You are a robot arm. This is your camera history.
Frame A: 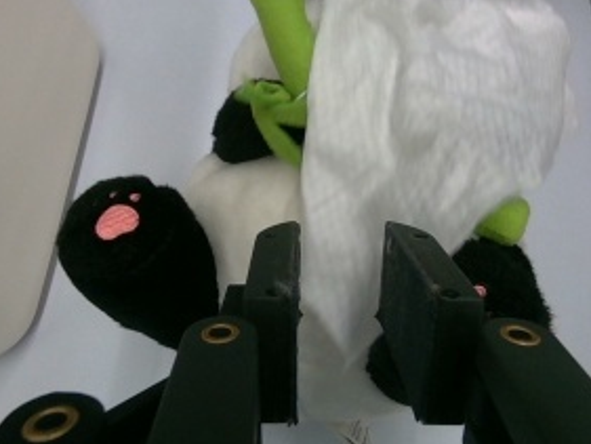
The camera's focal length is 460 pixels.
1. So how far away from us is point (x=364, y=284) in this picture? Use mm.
Somewhere near 124 mm.
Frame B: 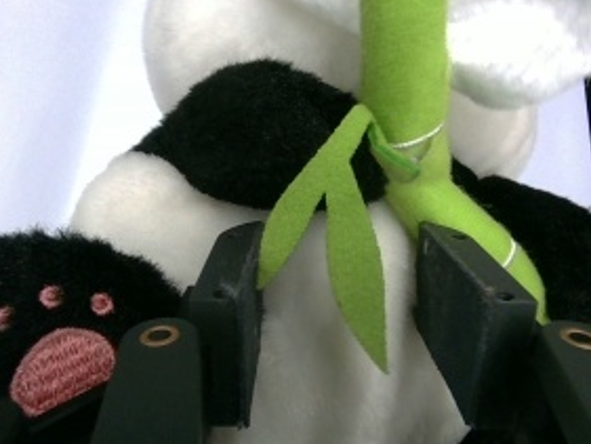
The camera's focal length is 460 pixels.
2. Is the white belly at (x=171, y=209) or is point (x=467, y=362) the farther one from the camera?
It would be the white belly at (x=171, y=209).
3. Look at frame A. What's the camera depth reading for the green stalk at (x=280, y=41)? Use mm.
I'd estimate 147 mm.
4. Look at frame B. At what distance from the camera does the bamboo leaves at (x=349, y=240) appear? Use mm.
Somewhere near 92 mm.
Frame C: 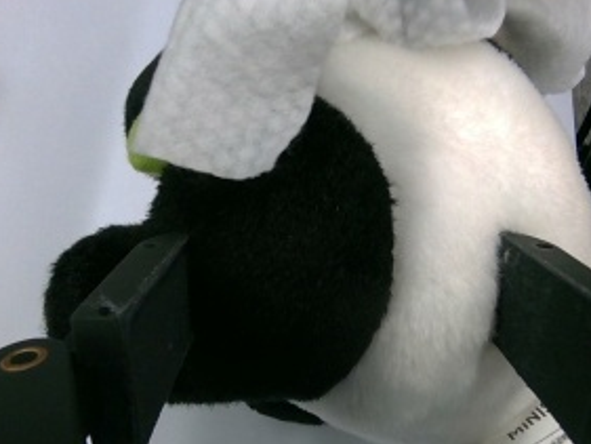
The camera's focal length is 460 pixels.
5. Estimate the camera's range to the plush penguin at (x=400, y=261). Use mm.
About 94 mm.
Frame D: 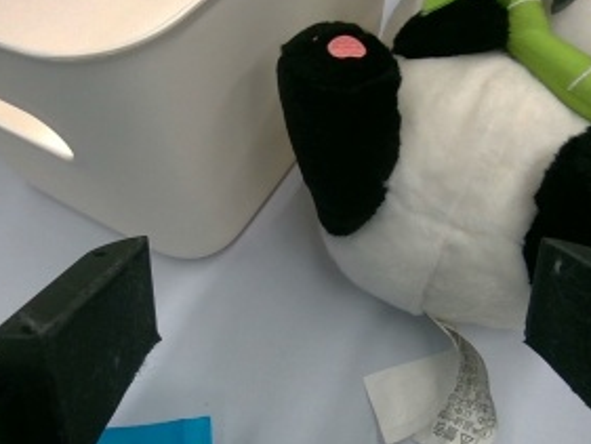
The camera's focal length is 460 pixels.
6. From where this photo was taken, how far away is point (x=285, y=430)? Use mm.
213 mm, roughly.
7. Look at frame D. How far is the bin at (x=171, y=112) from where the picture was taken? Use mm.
Depth: 162 mm.
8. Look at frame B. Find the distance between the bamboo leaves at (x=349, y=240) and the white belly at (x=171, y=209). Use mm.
Somewhere around 39 mm.
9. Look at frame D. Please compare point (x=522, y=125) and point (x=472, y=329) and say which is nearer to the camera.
Point (x=522, y=125).
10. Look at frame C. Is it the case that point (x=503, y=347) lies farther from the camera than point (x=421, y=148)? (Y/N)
N.
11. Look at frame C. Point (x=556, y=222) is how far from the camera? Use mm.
92 mm or so.
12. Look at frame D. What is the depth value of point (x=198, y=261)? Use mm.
About 265 mm.
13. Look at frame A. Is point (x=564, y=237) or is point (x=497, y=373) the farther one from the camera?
point (x=564, y=237)
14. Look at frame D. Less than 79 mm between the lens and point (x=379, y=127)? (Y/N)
N.
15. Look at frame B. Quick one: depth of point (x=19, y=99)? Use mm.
Close to 252 mm.
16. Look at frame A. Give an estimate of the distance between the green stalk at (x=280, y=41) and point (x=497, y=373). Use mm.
~120 mm
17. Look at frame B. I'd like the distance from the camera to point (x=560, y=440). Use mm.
Depth: 61 mm.
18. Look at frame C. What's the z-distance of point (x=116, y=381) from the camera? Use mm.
64 mm.
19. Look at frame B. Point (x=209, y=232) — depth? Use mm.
It's roughly 99 mm from the lens.
